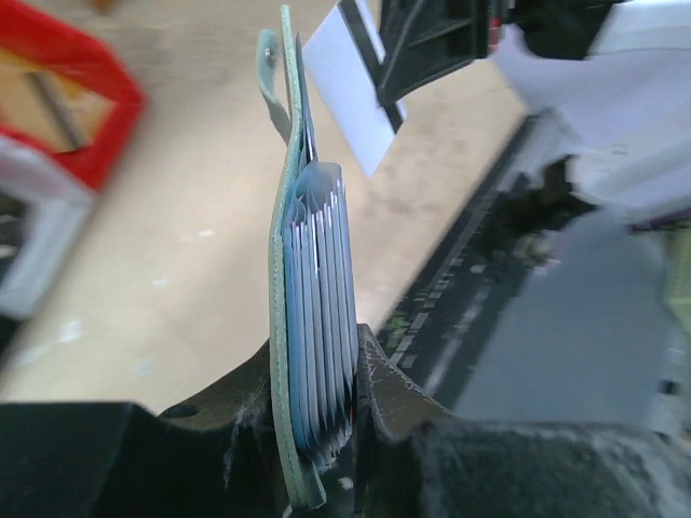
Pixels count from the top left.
What's the depth to the point at [253, 405]?
Options: 8.0 centimetres | 16.2 centimetres
Answer: 8.0 centimetres
What's the range from the camera to the point at [145, 336]?
Options: 40.9 centimetres | 27.1 centimetres
Answer: 40.9 centimetres
How far is the point at [585, 107] beyond the point at [655, 30] as seen from the camera?
Options: 31.3 centimetres | 20.7 centimetres | 47.3 centimetres
Answer: 47.3 centimetres
How big is the depth gap between the point at [499, 196] and the point at [53, 337]?
Options: 33.0 centimetres | 20.7 centimetres
Answer: 33.0 centimetres
Give me the depth of the point at [255, 480].
Options: 10.9 centimetres | 5.6 centimetres | 2.9 centimetres
Answer: 5.6 centimetres
what is distance between the point at [253, 405] and the point at [145, 336]
Options: 25.3 centimetres | 57.0 centimetres | 38.0 centimetres | 85.7 centimetres
Answer: 38.0 centimetres
